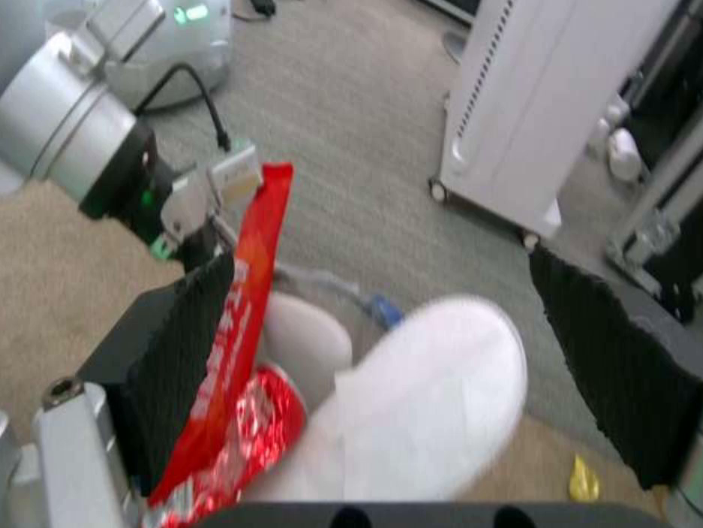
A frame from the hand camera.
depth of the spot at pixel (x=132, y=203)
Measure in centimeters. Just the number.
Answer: 26.5
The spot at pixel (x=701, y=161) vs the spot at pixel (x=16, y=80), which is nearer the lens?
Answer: spot at pixel (x=16, y=80)
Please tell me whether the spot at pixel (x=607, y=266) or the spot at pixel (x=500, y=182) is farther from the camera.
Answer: spot at pixel (x=607, y=266)
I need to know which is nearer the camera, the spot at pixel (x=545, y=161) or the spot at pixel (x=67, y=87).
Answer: spot at pixel (x=67, y=87)
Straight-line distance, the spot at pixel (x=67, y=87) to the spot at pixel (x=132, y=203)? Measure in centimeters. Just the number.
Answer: 6.5
